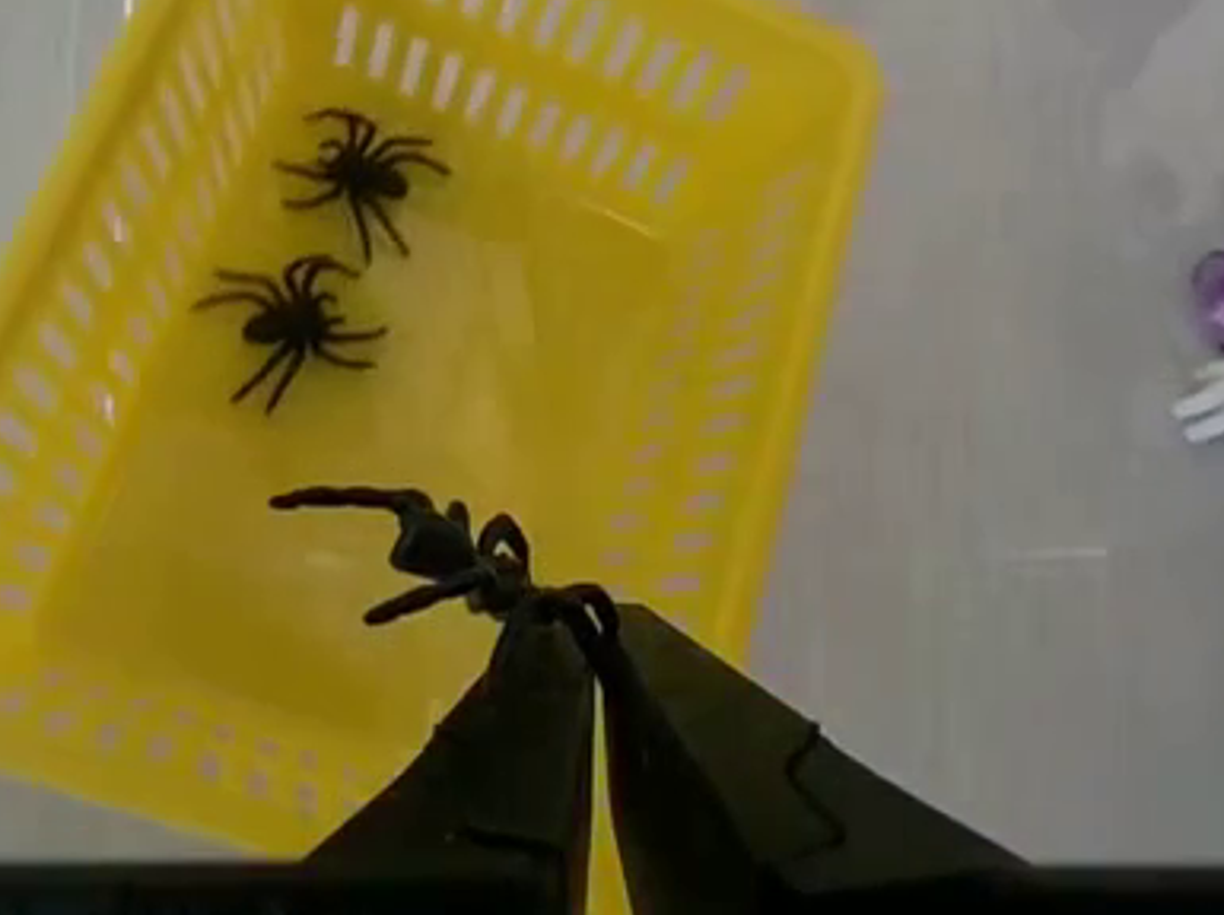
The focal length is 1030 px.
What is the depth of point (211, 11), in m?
0.163
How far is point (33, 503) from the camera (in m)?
0.157
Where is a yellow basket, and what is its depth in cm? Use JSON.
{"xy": [90, 621], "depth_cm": 17.4}
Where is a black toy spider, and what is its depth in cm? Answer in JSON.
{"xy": [357, 160], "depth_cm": 20.5}
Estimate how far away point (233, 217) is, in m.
0.196
